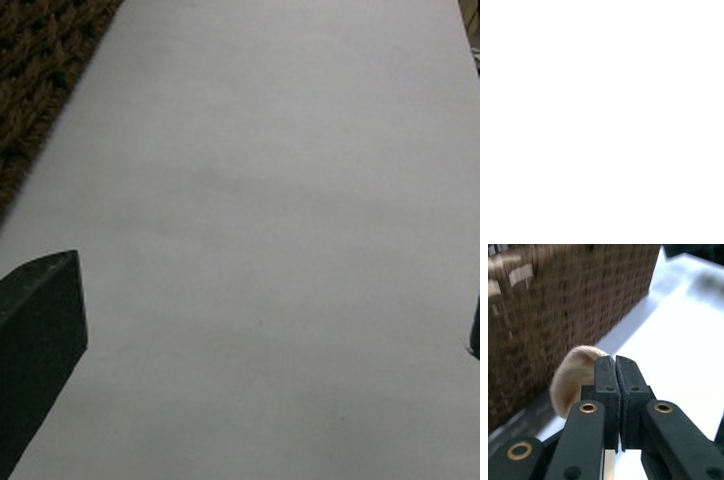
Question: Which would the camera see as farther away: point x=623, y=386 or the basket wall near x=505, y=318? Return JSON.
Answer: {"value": "basket wall near x=505, y=318"}

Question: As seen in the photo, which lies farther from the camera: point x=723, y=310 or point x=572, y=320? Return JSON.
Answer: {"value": "point x=723, y=310"}

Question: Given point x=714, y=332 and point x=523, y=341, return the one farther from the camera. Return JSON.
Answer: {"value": "point x=714, y=332"}

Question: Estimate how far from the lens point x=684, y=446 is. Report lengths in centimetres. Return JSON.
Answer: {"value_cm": 5.6}

